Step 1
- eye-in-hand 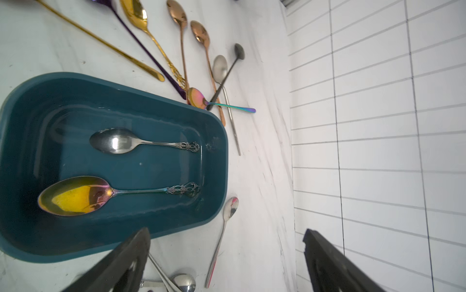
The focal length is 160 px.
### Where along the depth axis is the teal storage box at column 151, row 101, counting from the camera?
About 0.212 m

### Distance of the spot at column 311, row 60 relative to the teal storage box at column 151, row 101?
About 0.576 m

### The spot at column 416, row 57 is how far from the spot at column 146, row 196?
About 0.648 m

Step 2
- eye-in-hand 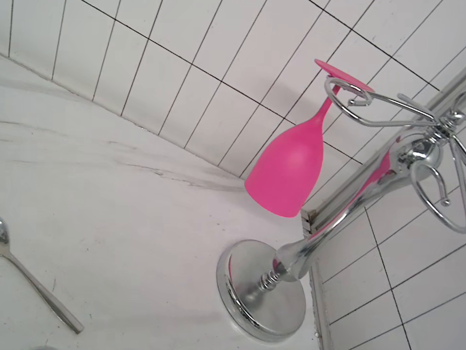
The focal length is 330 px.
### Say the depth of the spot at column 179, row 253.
About 0.461 m

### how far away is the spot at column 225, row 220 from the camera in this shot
About 0.559 m

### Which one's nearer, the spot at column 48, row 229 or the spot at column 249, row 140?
The spot at column 48, row 229

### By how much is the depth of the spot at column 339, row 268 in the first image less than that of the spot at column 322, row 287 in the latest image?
0.575 m

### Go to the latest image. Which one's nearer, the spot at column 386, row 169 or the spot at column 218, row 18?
The spot at column 386, row 169

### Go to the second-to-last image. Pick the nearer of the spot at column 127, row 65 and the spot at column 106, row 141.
The spot at column 106, row 141

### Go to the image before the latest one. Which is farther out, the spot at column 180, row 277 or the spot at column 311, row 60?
The spot at column 311, row 60

